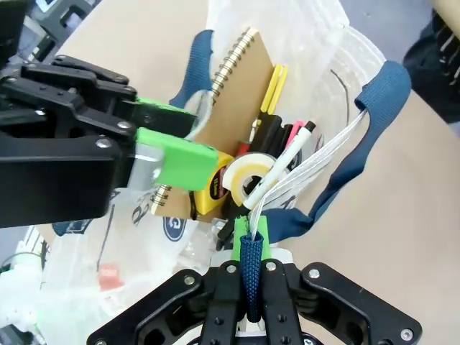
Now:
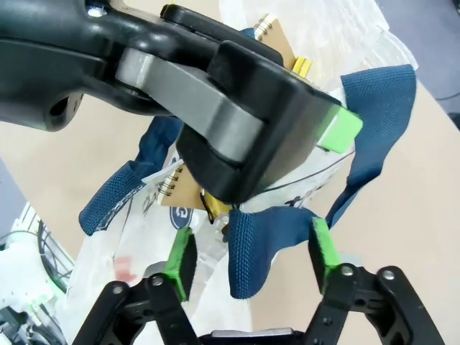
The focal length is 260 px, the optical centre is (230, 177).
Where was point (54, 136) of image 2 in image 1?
hidden
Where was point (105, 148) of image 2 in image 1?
hidden
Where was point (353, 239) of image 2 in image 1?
[347, 239]
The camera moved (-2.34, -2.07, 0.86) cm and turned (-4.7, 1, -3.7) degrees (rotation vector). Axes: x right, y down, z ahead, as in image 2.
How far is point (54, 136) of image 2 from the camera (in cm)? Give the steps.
Match in image 1: hidden, so can't triangulate
Depth by eye ≈ 34.6 cm
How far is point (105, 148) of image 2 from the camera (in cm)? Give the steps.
Match in image 1: hidden, so can't triangulate
Depth by eye ≈ 34.7 cm
